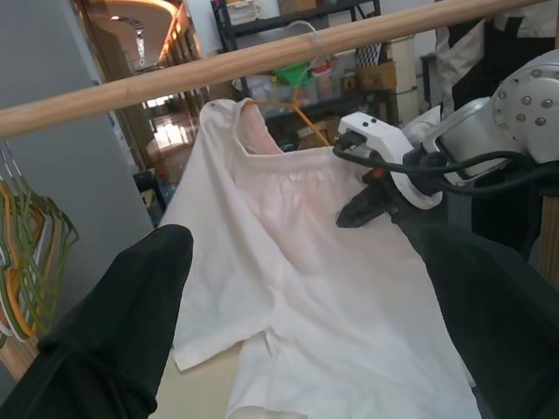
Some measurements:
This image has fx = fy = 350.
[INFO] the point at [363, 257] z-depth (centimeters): 39.3
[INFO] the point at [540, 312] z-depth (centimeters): 6.1
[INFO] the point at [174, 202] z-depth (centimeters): 42.6
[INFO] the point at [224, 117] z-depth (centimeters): 40.8
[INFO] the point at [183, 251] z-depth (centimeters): 9.3
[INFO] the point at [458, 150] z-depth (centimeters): 28.3
